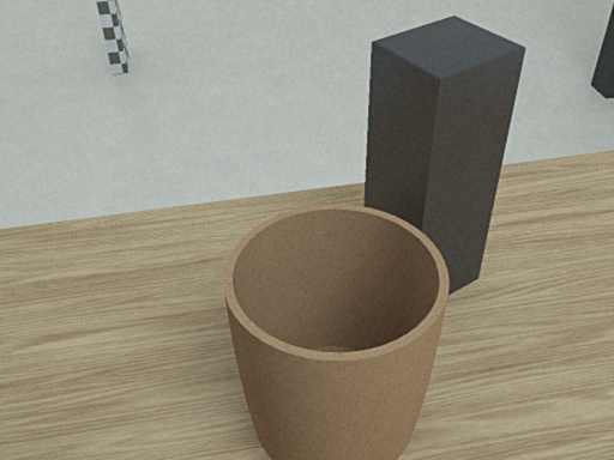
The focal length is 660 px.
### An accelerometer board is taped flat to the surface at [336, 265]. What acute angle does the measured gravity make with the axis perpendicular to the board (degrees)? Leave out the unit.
88

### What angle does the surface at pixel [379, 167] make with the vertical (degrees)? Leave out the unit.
0

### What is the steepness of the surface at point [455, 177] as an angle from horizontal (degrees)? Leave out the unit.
90

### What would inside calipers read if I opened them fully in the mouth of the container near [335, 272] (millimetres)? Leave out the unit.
100

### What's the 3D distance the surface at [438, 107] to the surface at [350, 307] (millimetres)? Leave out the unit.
132

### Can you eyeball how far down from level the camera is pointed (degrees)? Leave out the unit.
40

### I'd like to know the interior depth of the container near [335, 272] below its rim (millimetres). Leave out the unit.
107

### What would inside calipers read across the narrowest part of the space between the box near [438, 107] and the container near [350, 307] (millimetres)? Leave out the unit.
38

